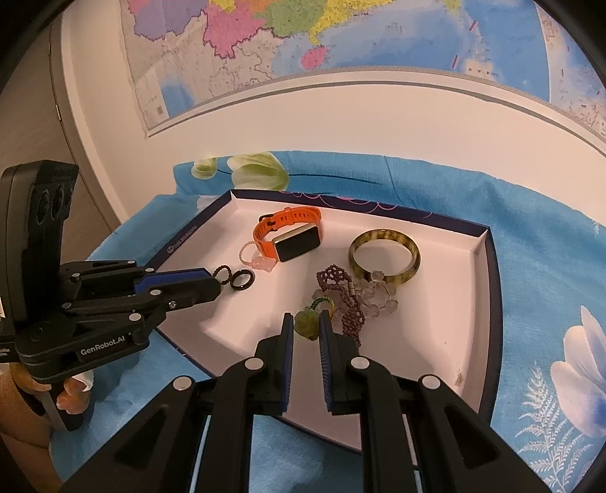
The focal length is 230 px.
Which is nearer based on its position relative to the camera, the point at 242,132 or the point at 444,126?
the point at 444,126

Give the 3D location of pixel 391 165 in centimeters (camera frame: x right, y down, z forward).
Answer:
(10.0, -11.2, 23.9)

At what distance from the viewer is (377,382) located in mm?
68

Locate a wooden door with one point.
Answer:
(34, 125)

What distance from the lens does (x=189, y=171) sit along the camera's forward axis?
424 mm

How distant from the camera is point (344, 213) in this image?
224mm

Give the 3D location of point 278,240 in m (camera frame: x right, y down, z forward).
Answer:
(-0.022, -0.019, 0.194)

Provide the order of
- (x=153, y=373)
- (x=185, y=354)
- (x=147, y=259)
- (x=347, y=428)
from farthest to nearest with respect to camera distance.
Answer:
(x=147, y=259), (x=153, y=373), (x=185, y=354), (x=347, y=428)

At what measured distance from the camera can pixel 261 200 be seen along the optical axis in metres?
0.269

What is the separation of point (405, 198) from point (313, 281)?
0.152 meters

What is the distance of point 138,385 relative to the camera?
0.453 feet

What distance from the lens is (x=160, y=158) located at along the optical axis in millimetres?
489

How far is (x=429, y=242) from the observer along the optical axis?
190 mm

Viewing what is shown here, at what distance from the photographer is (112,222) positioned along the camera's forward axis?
94.6cm

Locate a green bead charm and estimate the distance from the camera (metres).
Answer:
[305, 322], 0.127 metres

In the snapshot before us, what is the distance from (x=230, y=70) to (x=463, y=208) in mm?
369

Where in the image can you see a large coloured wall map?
(341,34)

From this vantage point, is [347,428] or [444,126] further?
[444,126]

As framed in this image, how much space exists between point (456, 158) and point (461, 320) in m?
0.184

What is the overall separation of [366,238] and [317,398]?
0.463 ft
